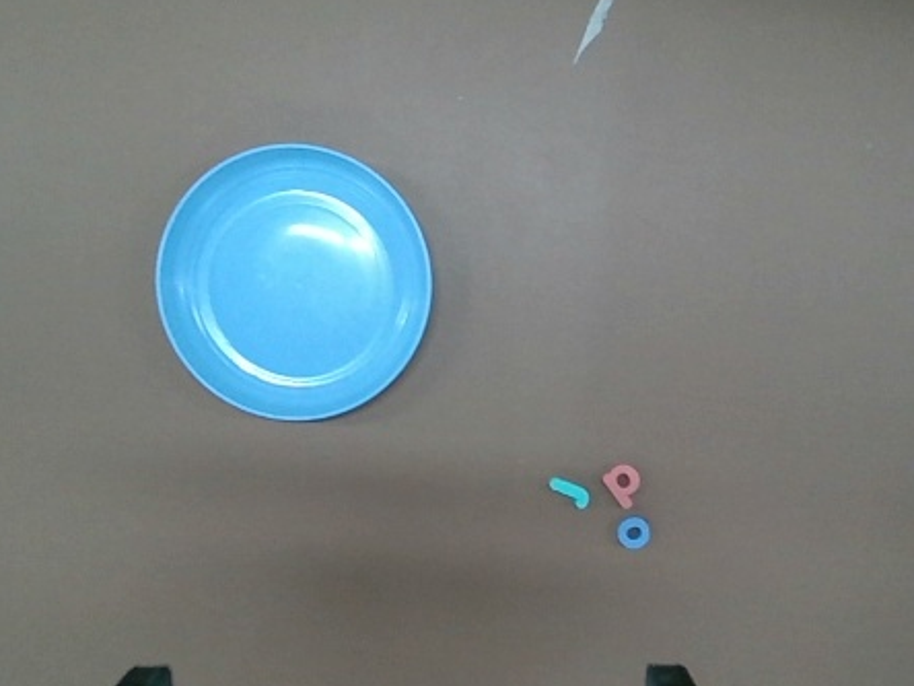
estimated width of the blue plate:
20.0 cm.
the blue plate camera distance:
59.7 cm.
